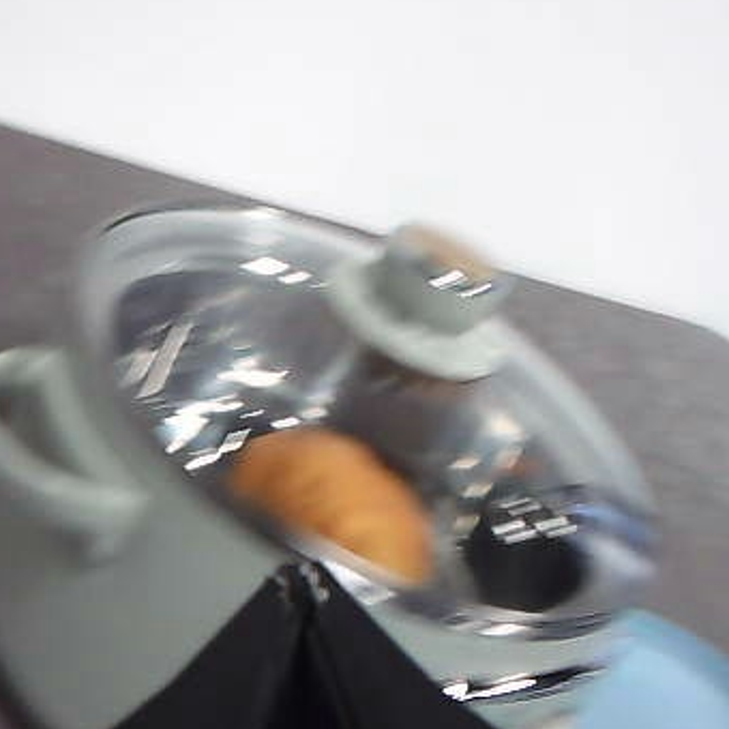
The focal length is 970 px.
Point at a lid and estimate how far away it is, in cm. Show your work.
Pixel: (356, 444)
Edges: (112, 227), (647, 573)
Apparent size = √((647 - 112)² + (573 - 227)²) = 637 px
Real size ≈ 23.6 cm
Depth = focal length · real size / apparent size = 970 · 23.6 / 637 = 35.9 cm
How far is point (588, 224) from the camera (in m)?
1.040
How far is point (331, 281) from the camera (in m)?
0.347
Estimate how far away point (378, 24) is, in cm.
82.5
